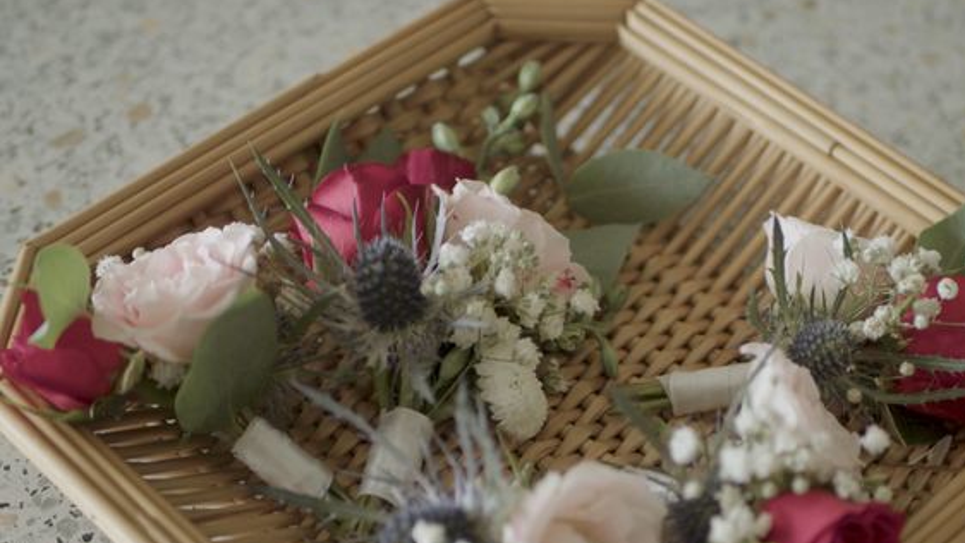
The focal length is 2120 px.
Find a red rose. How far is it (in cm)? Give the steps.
Location: (380, 198)
Edge pixels: (294, 234), (469, 162)
Apparent size = sqrt((469 - 294)^2 + (234 - 162)^2) = 189 px
True size: about 5.6 cm
Depth = focal length * true size / apparent size = 2120 * 5.6 / 189 = 62.8 cm
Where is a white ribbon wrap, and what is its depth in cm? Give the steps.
Location: (280, 461)
Edge pixels: (242, 435), (327, 490)
Apparent size = sqrt((327 - 242)^2 + (490 - 435)^2) = 101 px
True size: about 2.9 cm
Depth = focal length * true size / apparent size = 2120 * 2.9 / 101 = 60.9 cm
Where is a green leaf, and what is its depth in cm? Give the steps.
Location: (634, 188)
Edge pixels: (567, 191), (710, 179)
Apparent size = sqrt((710 - 567)^2 + (191 - 179)^2) = 144 px
True size: about 4.8 cm
Depth = focal length * true size / apparent size = 2120 * 4.8 / 144 = 70.7 cm
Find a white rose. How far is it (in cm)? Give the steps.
Location: (174, 291)
Edge pixels: (95, 332), (261, 241)
Apparent size = sqrt((261 - 95)^2 + (332 - 241)^2) = 189 px
True size: about 5.3 cm
Depth = focal length * true size / apparent size = 2120 * 5.3 / 189 = 59.4 cm
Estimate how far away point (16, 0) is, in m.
0.829
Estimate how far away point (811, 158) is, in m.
0.701
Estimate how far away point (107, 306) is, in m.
0.596
